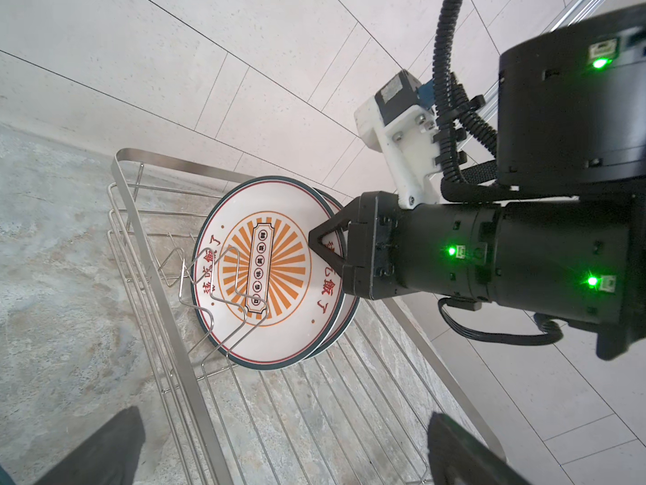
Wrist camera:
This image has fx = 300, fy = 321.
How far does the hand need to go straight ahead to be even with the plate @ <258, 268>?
0.219 m
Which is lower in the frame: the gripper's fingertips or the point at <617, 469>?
the point at <617, 469>
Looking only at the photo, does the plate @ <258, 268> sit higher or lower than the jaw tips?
higher
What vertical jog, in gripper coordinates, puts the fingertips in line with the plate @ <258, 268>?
0.072 m down
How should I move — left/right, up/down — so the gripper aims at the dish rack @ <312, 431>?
0.035 m to the right; 0.234 m down
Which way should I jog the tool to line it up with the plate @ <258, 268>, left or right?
left
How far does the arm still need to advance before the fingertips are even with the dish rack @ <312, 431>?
0.157 m
